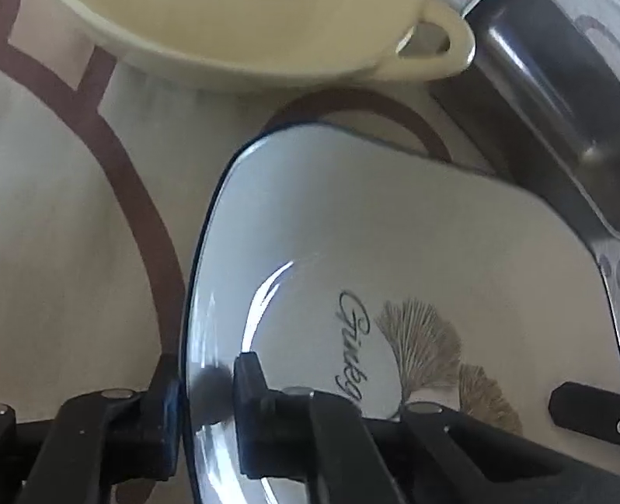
**What's the range from the camera to the surface at (527, 105), in cm? Tell me briefly.**
31.6 centimeters or so.

**Estimate how far from the lens the surface at (145, 302) is. Report lengths in cm. Tell me briefly.**
Approximately 19.3 centimeters.

**Tell me the distance between the camera and the surface at (478, 20). Report lengths in cm. Tell me briefly.**
Roughly 28.6 centimeters from the viewpoint.

**Is the surface at (360, 300) nearer the camera than the surface at (495, 134), or is it the reverse? Answer in a sentence.**
The surface at (360, 300) is in front.

